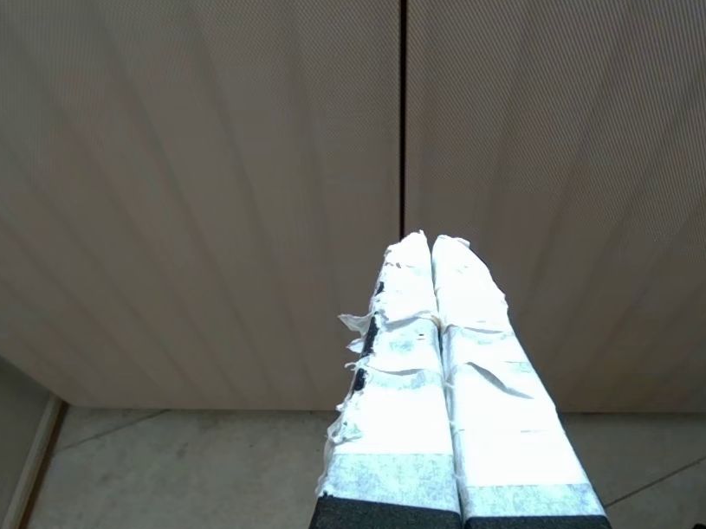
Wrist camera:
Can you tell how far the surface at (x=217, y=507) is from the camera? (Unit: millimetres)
Approx. 694 mm.
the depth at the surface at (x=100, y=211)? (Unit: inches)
Approx. 15.2 in.
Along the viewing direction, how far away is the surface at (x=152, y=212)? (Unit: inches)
Approx. 15.1 in.
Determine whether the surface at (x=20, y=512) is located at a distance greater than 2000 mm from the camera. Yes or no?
No.
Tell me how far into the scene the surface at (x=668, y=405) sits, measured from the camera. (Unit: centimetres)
Approx. 65.0 cm.
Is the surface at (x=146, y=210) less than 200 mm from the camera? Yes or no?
No.
